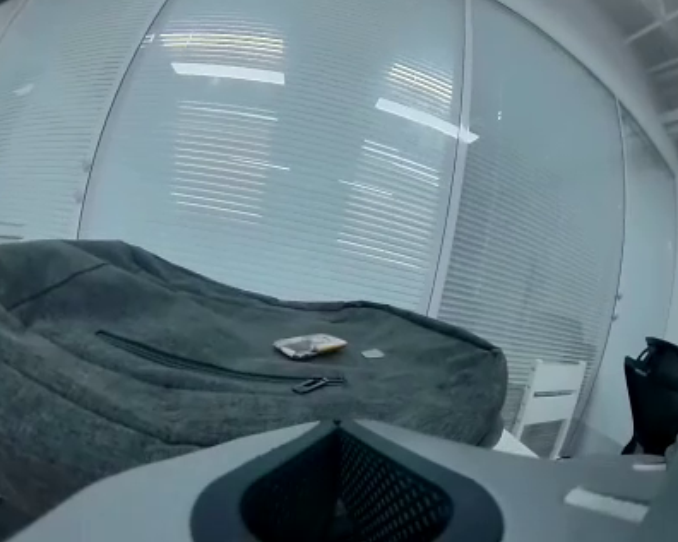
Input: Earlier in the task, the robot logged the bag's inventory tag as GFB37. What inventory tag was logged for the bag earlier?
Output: GFB37
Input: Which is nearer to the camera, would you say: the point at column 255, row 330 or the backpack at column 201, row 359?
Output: the backpack at column 201, row 359
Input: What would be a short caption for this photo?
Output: Grey bag before a glass wall with blinds
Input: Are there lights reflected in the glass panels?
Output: Yes, bright strips of light are reflected in the glass.
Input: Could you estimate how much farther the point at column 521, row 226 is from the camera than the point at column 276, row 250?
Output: 12.9 cm
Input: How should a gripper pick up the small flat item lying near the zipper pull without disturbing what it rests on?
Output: Grip it gently by its edges and lift straight up, without snagging the fabric or zipper.
